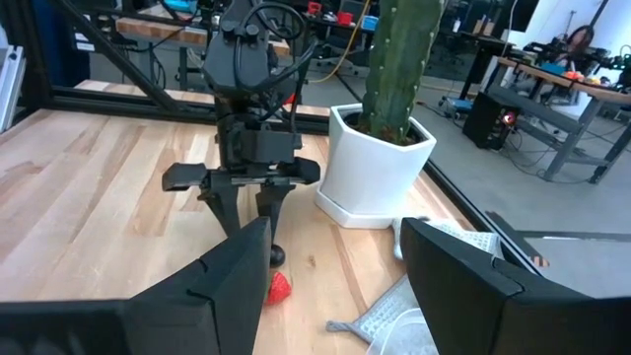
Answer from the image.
The estimated depth of the spot at (532, 122) from the camera is three hundred forty-four centimetres.
The estimated depth of the spot at (249, 217) from the camera is forty-three centimetres.
The estimated depth of the spot at (448, 146) from the camera is three hundred twenty-eight centimetres.
The estimated depth of the spot at (522, 241) from the camera is two hundred four centimetres.
The estimated depth of the spot at (619, 149) from the camera is three hundred one centimetres.
The estimated depth of the spot at (91, 94) from the camera is sixty-two centimetres.
Going straight from the spot at (522, 241) to the spot at (479, 189) covers sixty-four centimetres.
